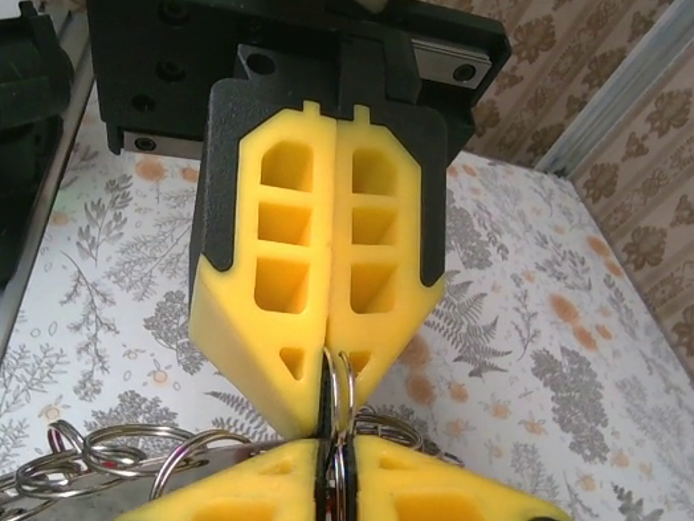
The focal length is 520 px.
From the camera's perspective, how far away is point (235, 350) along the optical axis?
0.327 feet

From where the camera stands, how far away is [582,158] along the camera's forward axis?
882 mm

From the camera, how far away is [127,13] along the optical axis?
4.16 inches

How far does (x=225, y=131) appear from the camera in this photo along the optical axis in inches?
3.96

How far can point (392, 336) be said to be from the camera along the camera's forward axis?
0.346 feet

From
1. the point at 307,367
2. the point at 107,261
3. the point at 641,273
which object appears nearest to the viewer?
the point at 307,367

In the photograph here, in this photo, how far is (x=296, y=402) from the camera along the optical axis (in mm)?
96

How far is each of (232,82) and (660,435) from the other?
0.595m

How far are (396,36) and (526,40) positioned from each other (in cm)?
71.2

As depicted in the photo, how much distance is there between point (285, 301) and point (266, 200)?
22mm

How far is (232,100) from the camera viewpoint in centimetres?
10.3

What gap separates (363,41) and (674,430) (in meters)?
0.598

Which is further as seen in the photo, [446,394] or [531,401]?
[531,401]

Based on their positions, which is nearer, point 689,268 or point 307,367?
point 307,367

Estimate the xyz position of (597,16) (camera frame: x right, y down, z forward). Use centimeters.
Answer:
(34.8, -33.8, 72.7)

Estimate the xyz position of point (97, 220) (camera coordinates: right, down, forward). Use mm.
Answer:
(-214, -34, 433)

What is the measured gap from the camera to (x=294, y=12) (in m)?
0.114

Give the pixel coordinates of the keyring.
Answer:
[337,472]
